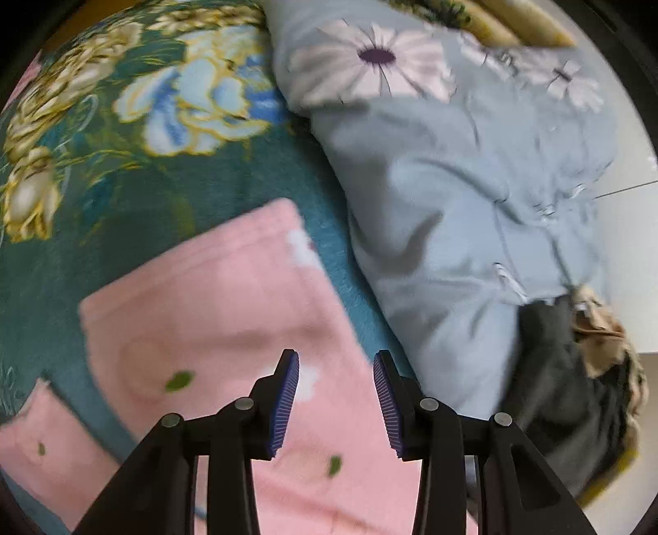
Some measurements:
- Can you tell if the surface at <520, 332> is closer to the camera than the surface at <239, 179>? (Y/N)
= N
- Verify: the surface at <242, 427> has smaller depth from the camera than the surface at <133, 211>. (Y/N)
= Y
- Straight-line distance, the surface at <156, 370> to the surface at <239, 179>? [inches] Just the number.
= 5.5
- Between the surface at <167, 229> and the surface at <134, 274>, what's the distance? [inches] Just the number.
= 1.5
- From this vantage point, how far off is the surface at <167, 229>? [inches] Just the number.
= 5.5
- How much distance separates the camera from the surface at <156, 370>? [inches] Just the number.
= 4.8
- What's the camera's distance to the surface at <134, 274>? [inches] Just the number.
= 4.9
